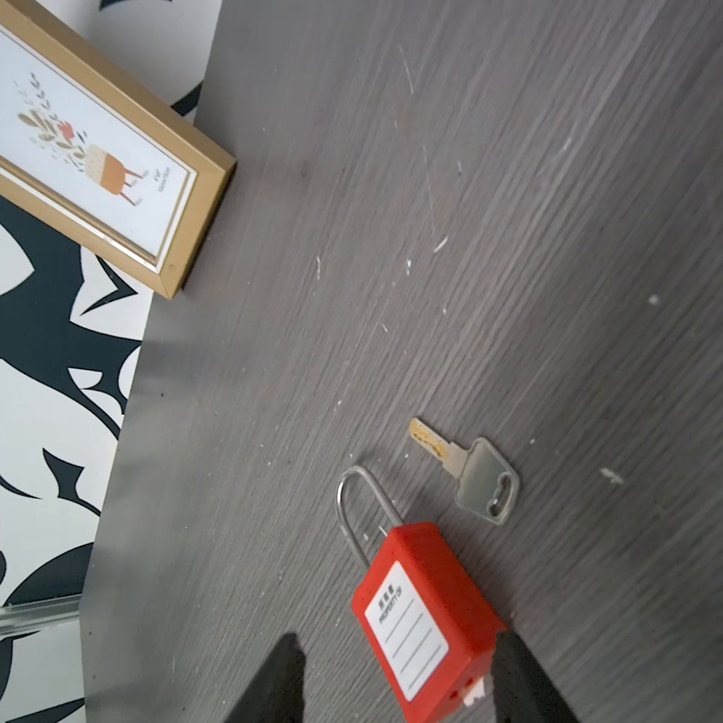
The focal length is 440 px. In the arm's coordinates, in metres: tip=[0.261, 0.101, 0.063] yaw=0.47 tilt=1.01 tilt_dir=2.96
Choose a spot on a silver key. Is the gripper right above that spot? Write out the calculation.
Silver key: at (478, 466)
Spot straight below the gripper: (544, 596)
Error right in the picture ≈ -0.022 m
Error up in the picture ≈ 0.034 m
Picture right, in the arm's axes = (cos(yaw), sin(yaw)) = (cos(0.47), sin(0.47)) = (0.892, 0.453)
Picture up, in the arm's axes = (-sin(yaw), cos(yaw)) = (-0.453, 0.892)
Move = error right × picture right + error up × picture up = -0.022 × (0.892, 0.453) + 0.034 × (-0.453, 0.892) = (-0.035, 0.020) m
New position = tip + move = (0.261, 0.101) + (-0.035, 0.020) = (0.226, 0.121) m
Length of the move = √((-0.035)² + 0.020²) = 0.040 m
Lined up (within 0.02 m)? 0.040 ≥ 0.02, so no
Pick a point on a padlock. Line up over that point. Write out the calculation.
Padlock: at (425, 615)
Spot straight below the gripper: (544, 596)
Error right in the picture ≈ -0.027 m
Error up in the picture ≈ -0.007 m
Picture right, in the arm's axes = (cos(yaw), sin(yaw)) = (cos(0.47), sin(0.47)) = (0.892, 0.453)
Picture up, in the arm's axes = (-sin(yaw), cos(yaw)) = (-0.453, 0.892)
Move = error right × picture right + error up × picture up = -0.027 × (0.892, 0.453) + (-0.007) × (-0.453, 0.892) = (-0.021, -0.018) m
New position = tip + move = (0.261, 0.101) + (-0.021, -0.018) = (0.240, 0.083) m
Length of the move = √((-0.021)² + (-0.018)²) = 0.028 m
Lined up already (within 0.02 m)? 0.028 ≥ 0.02, so no
